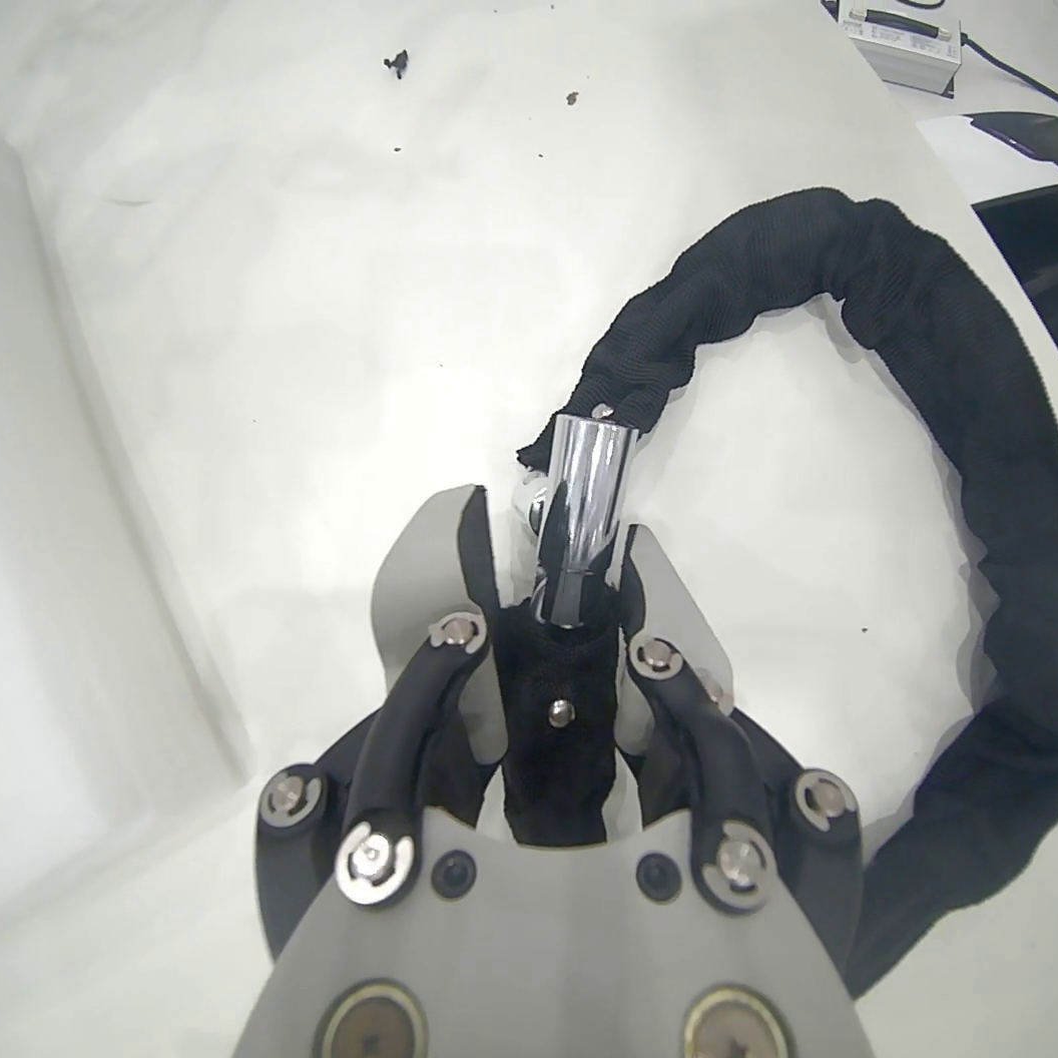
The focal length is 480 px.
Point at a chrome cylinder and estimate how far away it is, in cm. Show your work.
Position in the image: (590, 461)
Edge pixels: (563, 627), (598, 419)
Size in the image = √((598 - 563)² + (627 - 419)²) = 211 px
Actual size ≈ 4.9 cm
Distance = focal length · actual size / size in the image = 480 · 4.9 / 211 = 11.1 cm
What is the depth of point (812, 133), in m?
0.173
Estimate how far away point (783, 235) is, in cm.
13.8
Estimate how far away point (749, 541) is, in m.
0.144
